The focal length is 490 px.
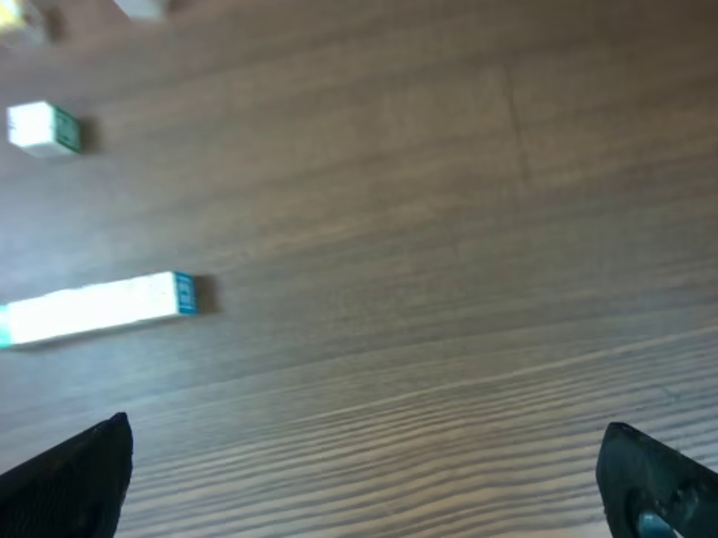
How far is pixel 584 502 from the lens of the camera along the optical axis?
1.031ft

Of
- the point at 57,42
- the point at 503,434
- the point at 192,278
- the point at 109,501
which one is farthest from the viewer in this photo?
the point at 57,42

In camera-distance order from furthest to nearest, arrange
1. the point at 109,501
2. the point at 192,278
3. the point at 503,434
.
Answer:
1. the point at 192,278
2. the point at 503,434
3. the point at 109,501

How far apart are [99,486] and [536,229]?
1.034 ft

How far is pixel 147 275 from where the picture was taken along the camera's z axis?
0.362 meters

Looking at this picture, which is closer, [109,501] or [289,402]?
[109,501]

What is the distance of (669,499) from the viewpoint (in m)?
0.073

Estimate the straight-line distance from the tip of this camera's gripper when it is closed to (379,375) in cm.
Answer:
24.6

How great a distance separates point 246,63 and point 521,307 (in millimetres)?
279

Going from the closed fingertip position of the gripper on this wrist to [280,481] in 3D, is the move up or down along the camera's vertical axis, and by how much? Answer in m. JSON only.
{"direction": "down", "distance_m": 0.112}

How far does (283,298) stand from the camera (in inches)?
13.82

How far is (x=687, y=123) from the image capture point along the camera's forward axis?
0.341 meters

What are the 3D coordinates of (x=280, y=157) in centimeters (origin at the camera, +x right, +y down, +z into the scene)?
(-5.9, -8.4, 36.6)

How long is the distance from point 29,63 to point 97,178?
0.402ft

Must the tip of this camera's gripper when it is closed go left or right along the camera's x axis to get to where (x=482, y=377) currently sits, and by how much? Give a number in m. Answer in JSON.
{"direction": "right", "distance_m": 0.084}

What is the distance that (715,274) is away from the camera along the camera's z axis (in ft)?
1.067

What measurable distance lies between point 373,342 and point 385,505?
0.109m

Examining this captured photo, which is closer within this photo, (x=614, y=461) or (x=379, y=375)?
(x=614, y=461)

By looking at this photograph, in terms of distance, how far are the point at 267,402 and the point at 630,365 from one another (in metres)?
0.250

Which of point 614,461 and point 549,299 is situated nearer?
point 614,461

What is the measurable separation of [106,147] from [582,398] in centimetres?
39.7

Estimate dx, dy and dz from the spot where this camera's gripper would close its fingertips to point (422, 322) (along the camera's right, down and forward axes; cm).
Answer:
(4.4, 0.2, 24.5)

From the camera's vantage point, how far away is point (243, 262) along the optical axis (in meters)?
0.357

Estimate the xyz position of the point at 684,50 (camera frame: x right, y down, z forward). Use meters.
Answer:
(0.239, -0.161, 0.349)

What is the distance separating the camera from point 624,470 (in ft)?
0.280

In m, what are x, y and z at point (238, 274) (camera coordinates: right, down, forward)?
(-0.088, 0.004, 0.356)

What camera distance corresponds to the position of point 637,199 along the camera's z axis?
33.7 centimetres
